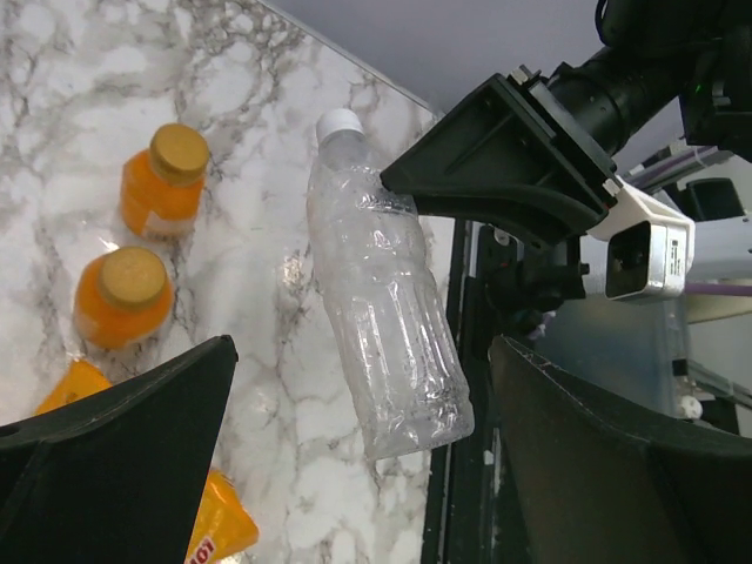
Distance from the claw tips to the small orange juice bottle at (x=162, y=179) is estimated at 26.3 cm.
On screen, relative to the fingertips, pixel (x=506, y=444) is lower.
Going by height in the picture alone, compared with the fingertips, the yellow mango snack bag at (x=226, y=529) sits lower.
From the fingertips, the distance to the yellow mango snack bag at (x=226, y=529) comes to 25.9 cm.
